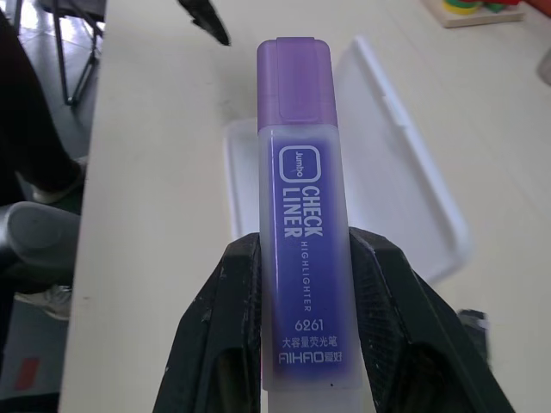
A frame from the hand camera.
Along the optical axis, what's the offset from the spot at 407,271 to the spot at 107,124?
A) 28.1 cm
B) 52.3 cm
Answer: A
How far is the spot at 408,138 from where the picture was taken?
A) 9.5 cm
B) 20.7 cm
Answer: B
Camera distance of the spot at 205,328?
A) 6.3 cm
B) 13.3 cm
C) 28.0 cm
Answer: A
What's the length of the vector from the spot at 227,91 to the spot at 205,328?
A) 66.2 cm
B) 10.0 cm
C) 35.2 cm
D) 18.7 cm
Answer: C
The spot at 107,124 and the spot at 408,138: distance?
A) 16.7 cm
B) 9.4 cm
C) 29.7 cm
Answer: C
